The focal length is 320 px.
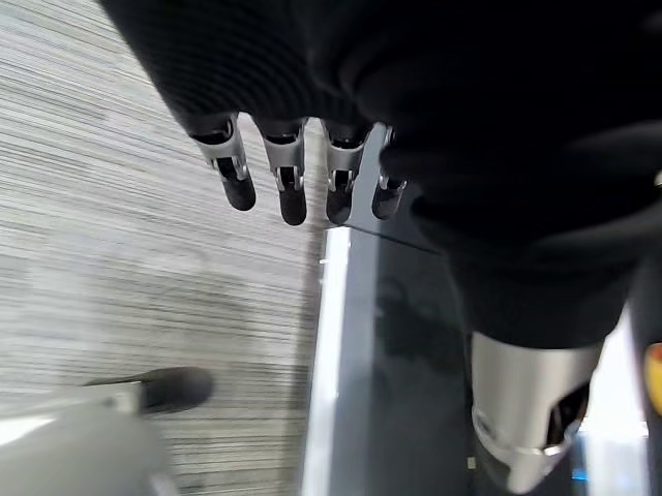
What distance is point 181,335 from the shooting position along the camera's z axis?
51.9 cm

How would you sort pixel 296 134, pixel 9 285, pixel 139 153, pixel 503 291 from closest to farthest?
pixel 503 291 < pixel 296 134 < pixel 9 285 < pixel 139 153

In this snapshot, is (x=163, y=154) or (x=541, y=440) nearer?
(x=541, y=440)

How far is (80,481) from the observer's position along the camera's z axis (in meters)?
0.156

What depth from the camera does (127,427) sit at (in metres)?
0.198

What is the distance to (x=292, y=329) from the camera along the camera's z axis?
60.2 cm

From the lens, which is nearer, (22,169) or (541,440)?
(541,440)

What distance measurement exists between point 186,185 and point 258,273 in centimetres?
19.7

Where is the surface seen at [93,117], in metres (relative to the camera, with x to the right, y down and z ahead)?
(-0.400, -0.245, 0.531)

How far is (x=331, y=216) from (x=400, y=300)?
387mm

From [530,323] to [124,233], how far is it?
1.935 feet

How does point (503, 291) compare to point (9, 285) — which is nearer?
point (503, 291)

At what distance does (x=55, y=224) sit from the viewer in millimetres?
478

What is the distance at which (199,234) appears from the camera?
562 millimetres

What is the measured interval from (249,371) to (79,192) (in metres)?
0.387

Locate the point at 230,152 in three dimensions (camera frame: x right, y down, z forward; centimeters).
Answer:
(-4.3, -4.5, 12.8)

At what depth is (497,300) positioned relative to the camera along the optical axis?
6.4cm

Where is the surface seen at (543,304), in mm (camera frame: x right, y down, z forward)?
(38, 7, 60)

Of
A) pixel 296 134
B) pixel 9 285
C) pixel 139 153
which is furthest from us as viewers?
pixel 139 153

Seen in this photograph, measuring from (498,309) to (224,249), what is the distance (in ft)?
1.849

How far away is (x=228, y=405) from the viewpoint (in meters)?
0.526

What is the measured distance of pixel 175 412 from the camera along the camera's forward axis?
492 mm
